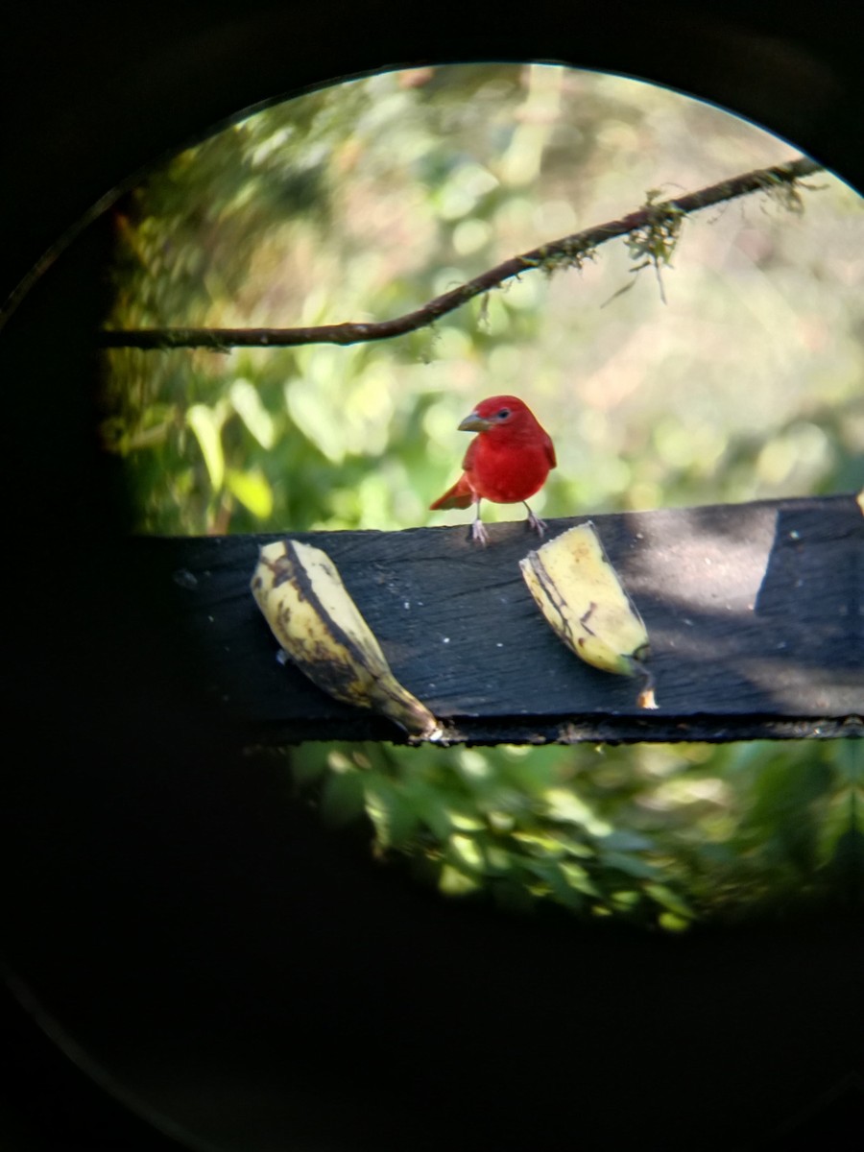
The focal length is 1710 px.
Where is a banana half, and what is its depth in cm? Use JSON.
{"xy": [332, 635], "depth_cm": 113.0}
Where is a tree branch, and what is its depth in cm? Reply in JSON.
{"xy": [553, 253], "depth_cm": 120.5}
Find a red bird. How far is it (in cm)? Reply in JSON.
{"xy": [501, 461], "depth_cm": 127.5}
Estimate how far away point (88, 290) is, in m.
1.10
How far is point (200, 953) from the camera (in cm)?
114.2
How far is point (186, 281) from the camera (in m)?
1.14
